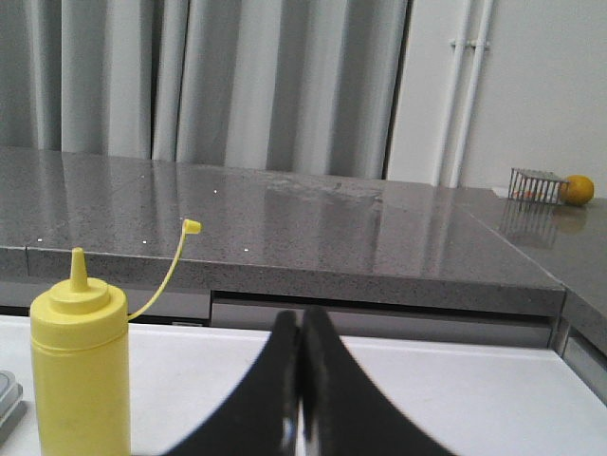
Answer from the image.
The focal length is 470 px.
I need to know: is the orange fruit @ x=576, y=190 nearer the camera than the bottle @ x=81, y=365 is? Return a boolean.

False

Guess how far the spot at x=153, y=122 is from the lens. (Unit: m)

1.170 m

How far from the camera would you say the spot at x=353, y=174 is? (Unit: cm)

122.2 cm

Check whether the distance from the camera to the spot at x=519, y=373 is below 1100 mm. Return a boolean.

True

